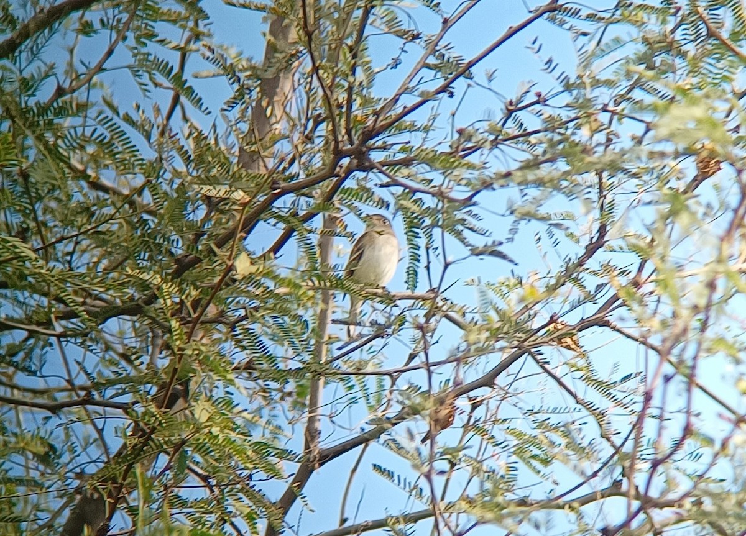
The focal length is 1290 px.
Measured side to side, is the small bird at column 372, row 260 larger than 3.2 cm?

Yes.

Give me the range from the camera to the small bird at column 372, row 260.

About 129.3 cm.

